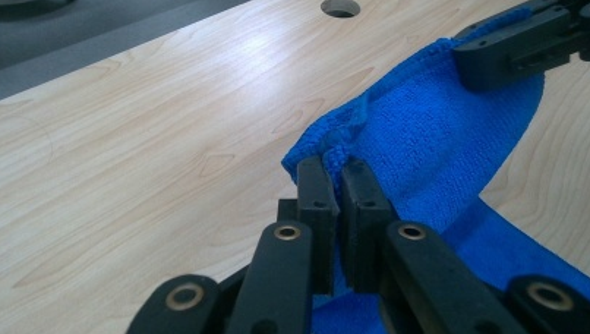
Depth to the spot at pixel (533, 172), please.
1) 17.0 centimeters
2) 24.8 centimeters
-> 2
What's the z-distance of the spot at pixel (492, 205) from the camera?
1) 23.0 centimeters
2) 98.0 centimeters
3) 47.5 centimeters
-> 1
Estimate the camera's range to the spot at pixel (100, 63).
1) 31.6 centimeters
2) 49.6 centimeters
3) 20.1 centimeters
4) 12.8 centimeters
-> 1
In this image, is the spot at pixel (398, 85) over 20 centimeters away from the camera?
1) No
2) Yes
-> 1
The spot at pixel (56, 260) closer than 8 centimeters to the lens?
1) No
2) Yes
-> 1
